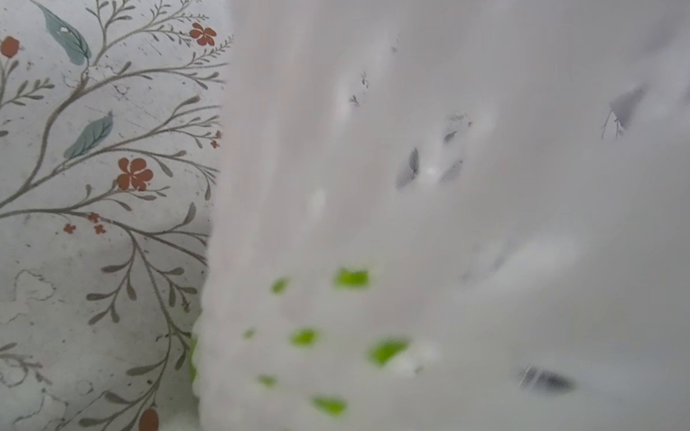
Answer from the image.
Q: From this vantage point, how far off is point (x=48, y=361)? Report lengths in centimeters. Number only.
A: 10.2
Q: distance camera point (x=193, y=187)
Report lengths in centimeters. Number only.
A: 15.8
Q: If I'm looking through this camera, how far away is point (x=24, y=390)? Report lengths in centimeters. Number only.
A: 9.6
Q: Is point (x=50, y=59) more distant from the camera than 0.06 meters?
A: yes
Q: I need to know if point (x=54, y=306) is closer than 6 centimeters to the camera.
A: no
